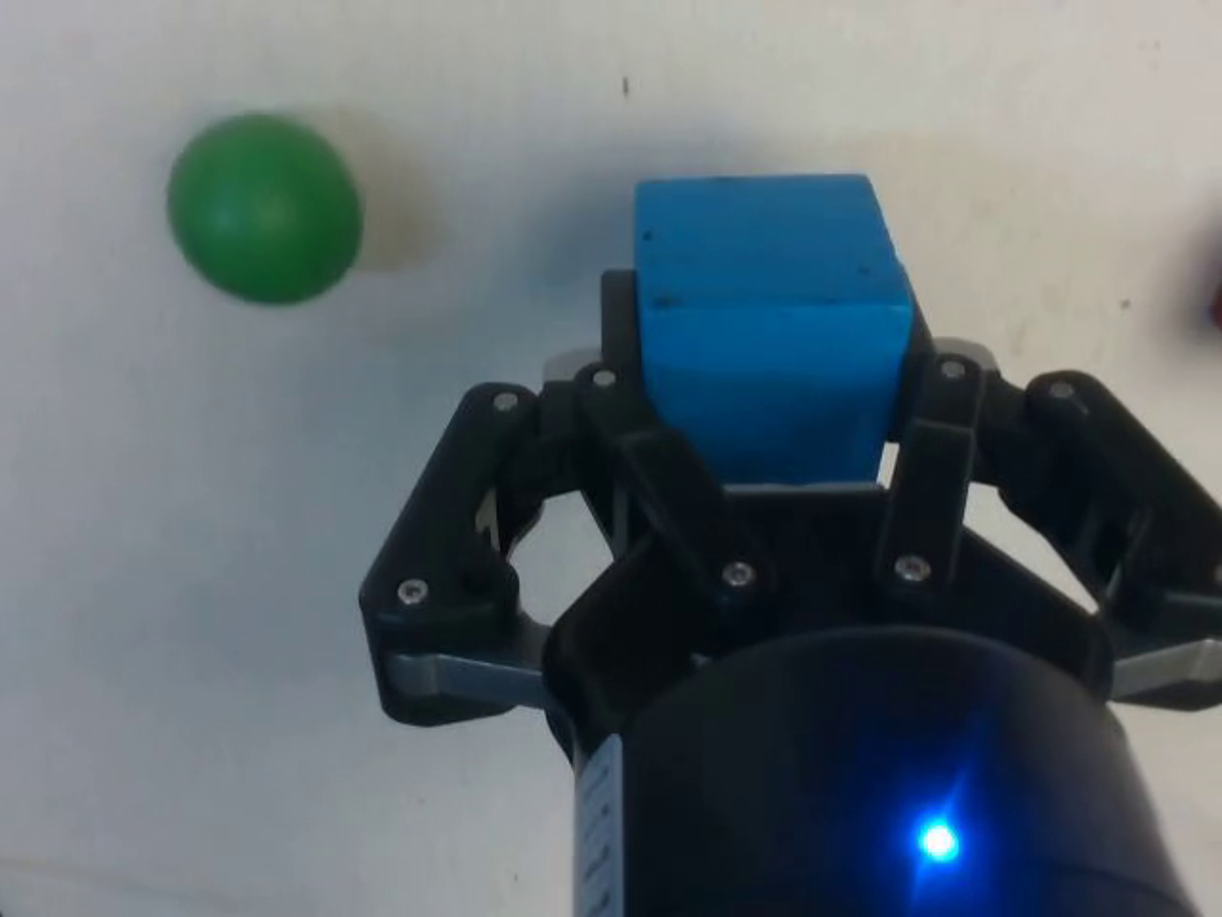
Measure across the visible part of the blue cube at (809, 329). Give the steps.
Physical span ≈ 4.2 cm
Endpoints: (641, 333), (912, 327)
Span in the image = √((912 - 641)² + (333 - 327)²) = 271 px
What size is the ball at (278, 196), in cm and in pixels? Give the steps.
Physical span ≈ 4.3 cm
Endpoints: (200, 275), (331, 144)
Span in the image = √((331 - 200)² + (275 - 144)²) = 185 px
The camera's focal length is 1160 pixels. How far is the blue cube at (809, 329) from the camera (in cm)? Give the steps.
Depth = focal length × physical span / span in the image = 1160 × 4.2 / 271 = 18.0 cm
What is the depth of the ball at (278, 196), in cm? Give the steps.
Depth = focal length × physical span / span in the image = 1160 × 4.3 / 185 = 27.0 cm
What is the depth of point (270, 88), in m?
0.280
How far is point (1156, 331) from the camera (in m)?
0.333
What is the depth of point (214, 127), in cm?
26.4
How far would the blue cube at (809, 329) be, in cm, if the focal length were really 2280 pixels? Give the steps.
Depth = focal length × physical span / span in the image = 2280 × 4.2 / 271 = 35.3 cm
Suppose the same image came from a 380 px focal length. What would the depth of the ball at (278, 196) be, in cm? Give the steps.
Depth = focal length × physical span / span in the image = 380 × 4.3 / 185 = 8.8 cm
